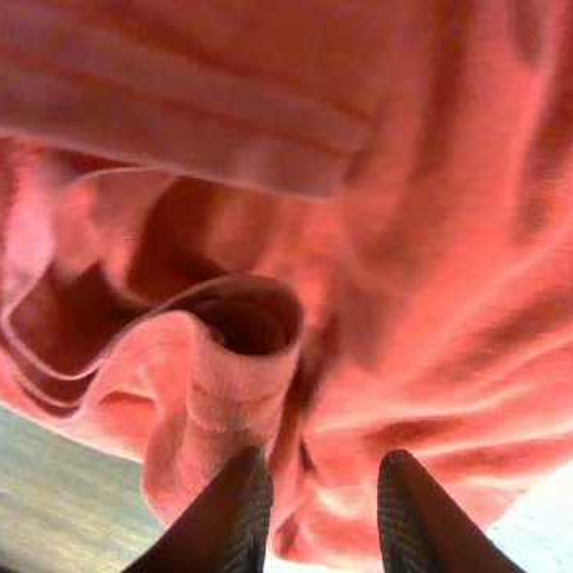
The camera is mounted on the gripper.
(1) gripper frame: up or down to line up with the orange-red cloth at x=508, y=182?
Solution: up
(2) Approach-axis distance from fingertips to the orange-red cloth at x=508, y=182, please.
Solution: 2.4 cm
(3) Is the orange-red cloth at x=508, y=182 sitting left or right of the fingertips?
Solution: right
